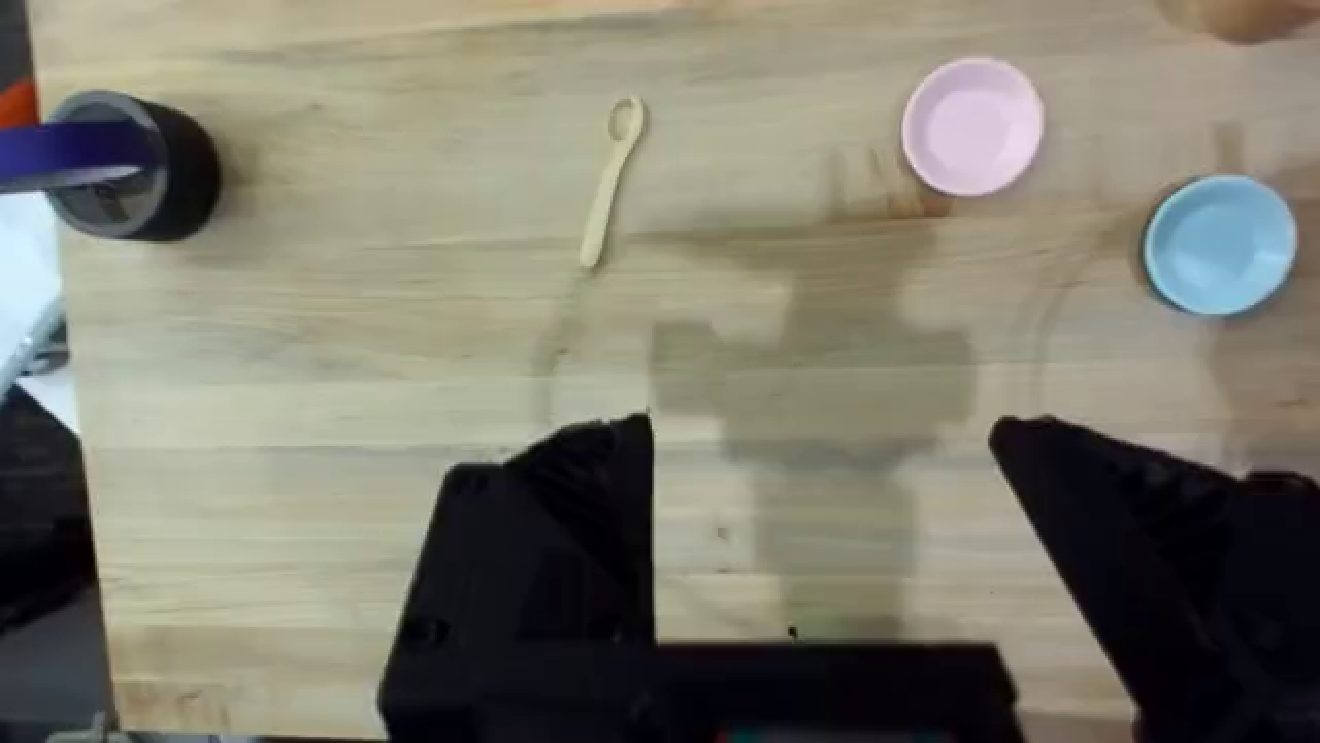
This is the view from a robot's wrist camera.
(1) I'd like to know the distance between the spoon at pixel x=625, y=137 and the pink plate at pixel x=974, y=116. (Unit: mm) Just the number.
Solution: 211
(2) How wide does the pink plate at pixel x=974, y=116 measure? (Unit: mm) Just the number.
Solution: 80
